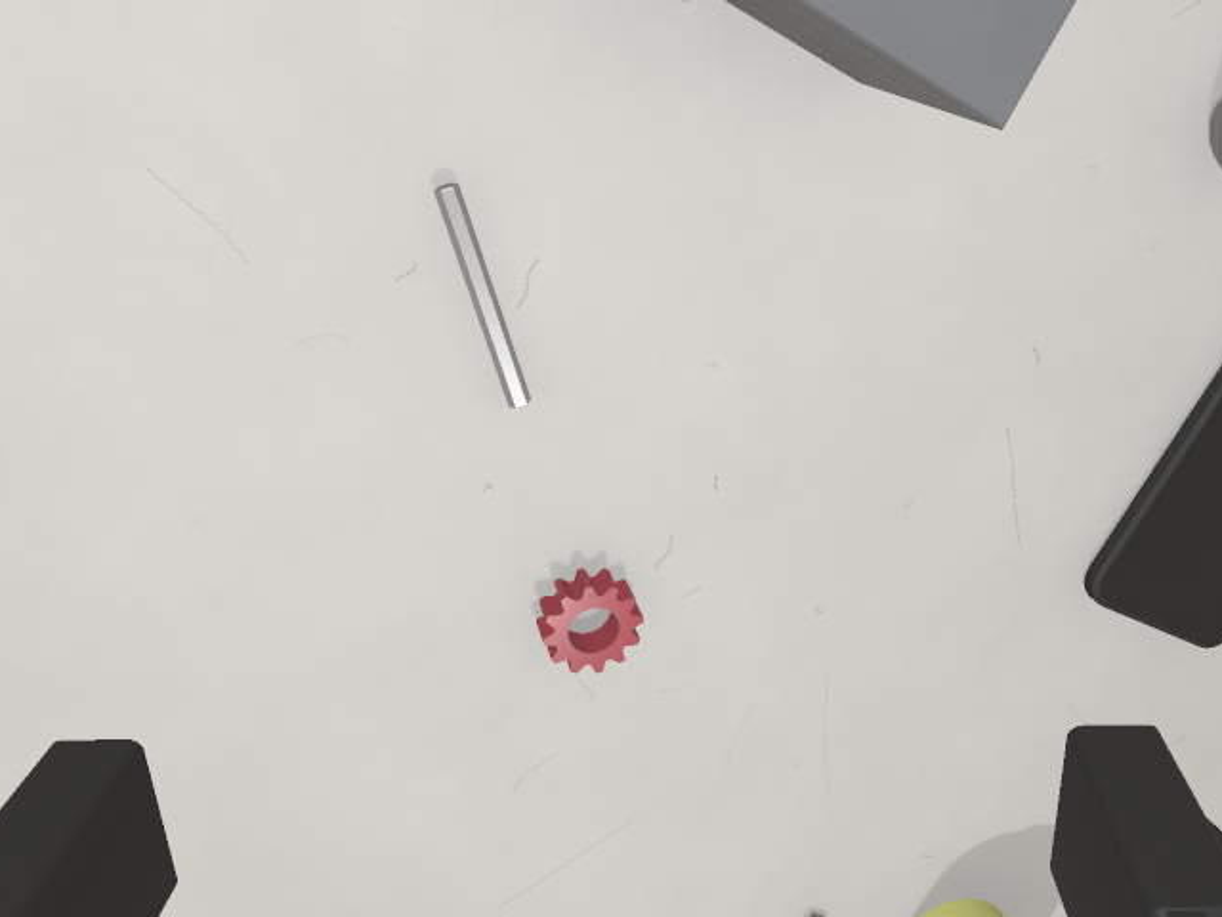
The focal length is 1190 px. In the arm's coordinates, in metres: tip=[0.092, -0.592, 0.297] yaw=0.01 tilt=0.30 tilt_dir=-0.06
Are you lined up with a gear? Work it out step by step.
Gear: at (594, 640)
Going straight down, the gripper lands at: (406, 213)
Gap right in the image ≈ 0.039 m
Gap up in the image ≈ -0.134 m
Image right, in the arm's axes = (cos(yaw), sin(yaw)) = (cos(0.01), sin(0.01)) = (1.000, 0.010)
Image up, in the arm's axes = (-sin(yaw), cos(yaw)) = (-0.010, 1.000)
Move = gap right × image right + gap up × image up = 0.039 × (1.000, 0.010) + (-0.134) × (-0.010, 1.000) = (0.040, -0.134) m
New position = tip + move = (0.092, -0.592) + (0.040, -0.134) = (0.132, -0.726) m
Distance to move = √(0.040² + (-0.134)²) = 0.140 m
Lined up (within 0.02 m)? 0.140 ≥ 0.02, so no
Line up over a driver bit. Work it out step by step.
Driver bit: at (482, 293)
Going straight down, the gripper lands at: (406, 213)
Gap right in the image ≈ 0.016 m
Gap up in the image ≈ -0.021 m
Image right, in the arm's axes = (cos(yaw), sin(yaw)) = (cos(0.01), sin(0.01)) = (1.000, 0.010)
Image up, in the arm's axes = (-sin(yaw), cos(yaw)) = (-0.010, 1.000)
Move = gap right × image right + gap up × image up = 0.016 × (1.000, 0.010) + (-0.021) × (-0.010, 1.000) = (0.016, -0.021) m
New position = tip + move = (0.092, -0.592) + (0.016, -0.021) = (0.108, -0.613) m
Distance to move = √(0.016² + (-0.021)²) = 0.026 m
Lined up to begin with (within 0.02 m)? 0.026 ≥ 0.02, so no
